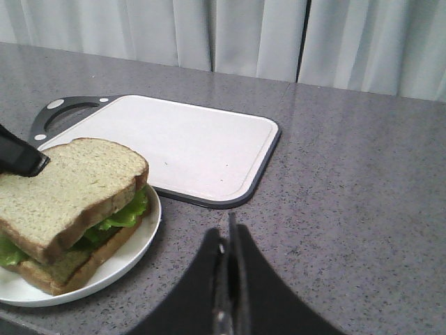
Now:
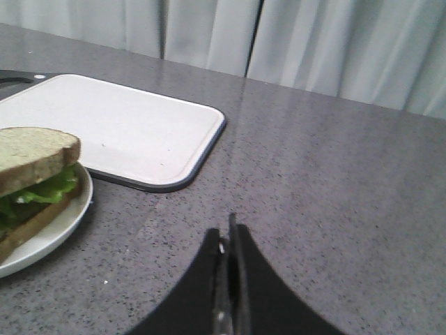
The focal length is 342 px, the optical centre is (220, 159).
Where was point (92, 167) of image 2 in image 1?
[158, 186]
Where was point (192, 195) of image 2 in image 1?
[253, 211]
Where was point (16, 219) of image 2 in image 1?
[98, 241]
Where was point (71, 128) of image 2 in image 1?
[136, 147]
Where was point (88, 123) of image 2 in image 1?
[150, 143]
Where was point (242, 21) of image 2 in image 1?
[291, 27]
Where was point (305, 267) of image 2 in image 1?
[376, 288]
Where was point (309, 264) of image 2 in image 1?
[380, 284]
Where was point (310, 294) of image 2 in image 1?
[384, 314]
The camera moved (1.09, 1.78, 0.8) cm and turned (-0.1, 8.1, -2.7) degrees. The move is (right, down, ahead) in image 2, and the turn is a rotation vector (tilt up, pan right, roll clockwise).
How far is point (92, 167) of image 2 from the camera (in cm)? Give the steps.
In image 1: (158, 186)
Lens distortion: small
Corrected for the turn = (158, 186) rotated by (0.1, -8.1, 2.7) degrees = (105, 182)
Shift in y = 182 - 167 = 15 px
Pixels from centre = 182 - 159 = 23 px
Depth = (focal length × move down - pixels from centre × move ahead) / shift = (342 × 1.78 - 23 × 0.8) / 15 = (608.76 - 18.4) / 15 = 590.36 / 15 = 39.4 cm
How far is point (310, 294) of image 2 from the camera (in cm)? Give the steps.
In image 1: (384, 314)
Lens distortion: small
Corrected for the turn = (384, 314) rotated by (0.1, -8.1, 2.7) degrees = (321, 311)
Shift in y = 311 - 294 = 17 px
Pixels from centre = 311 - 159 = 152 px
Depth = (focal length × move down - pixels from centre × move ahead) / shift = (342 × 1.78 - 152 × 0.8) / 17 = (608.76 - 121.6) / 17 = 487.16 / 17 = 28.7 cm
